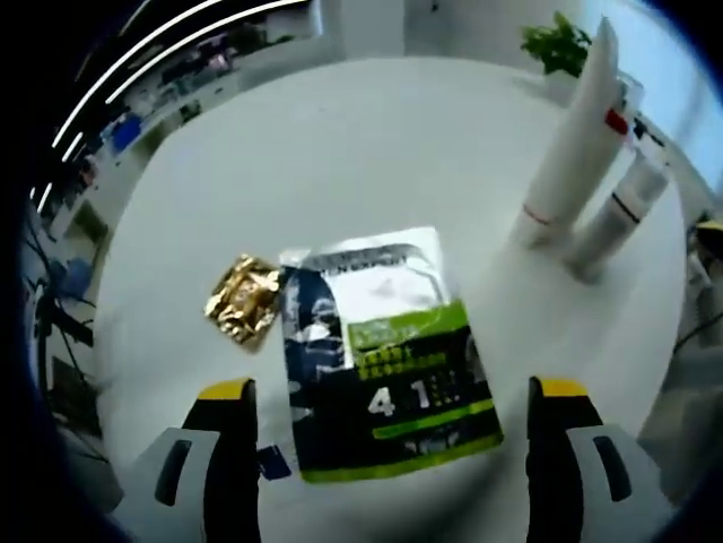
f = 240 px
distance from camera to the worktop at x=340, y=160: 24 centimetres
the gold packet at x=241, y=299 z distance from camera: 16 centimetres
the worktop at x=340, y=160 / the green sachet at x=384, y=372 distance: 22 centimetres
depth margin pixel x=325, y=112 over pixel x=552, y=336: 18 centimetres
